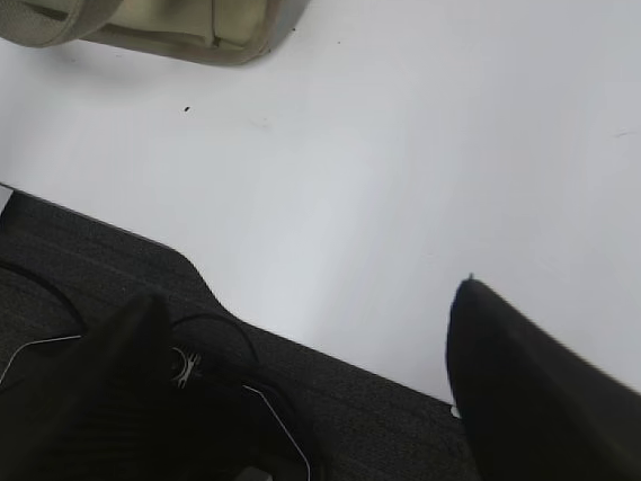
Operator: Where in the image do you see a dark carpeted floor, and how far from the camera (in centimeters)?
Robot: <88, 293>, 108 centimetres
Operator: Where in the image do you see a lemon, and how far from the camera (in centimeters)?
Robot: I'd need a view that shows the lemon, and this one doesn't.
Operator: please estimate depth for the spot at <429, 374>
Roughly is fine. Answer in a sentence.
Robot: The distance between the lens and the spot at <429, 374> is 30 centimetres.
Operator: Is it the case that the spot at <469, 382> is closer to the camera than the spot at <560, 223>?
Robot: yes
